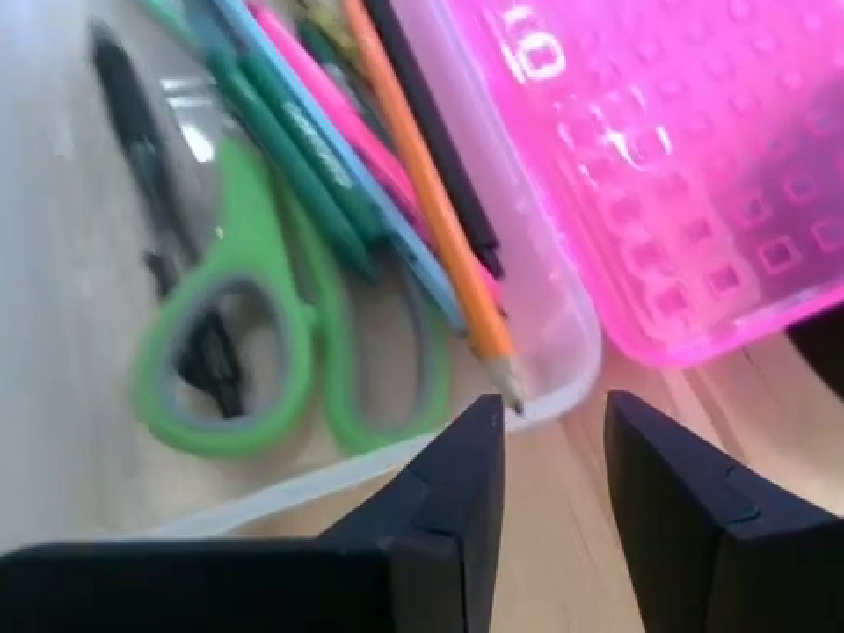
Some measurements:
L/R of the orange pencil at (493, 343) w.r.t. gripper: Left
left-right and up-down from the gripper axis to the pink marker at (375, 155): Left: 4.7 cm / up: 4.2 cm
the black pen at (208, 359) distance from viewpoint: 13.9 cm
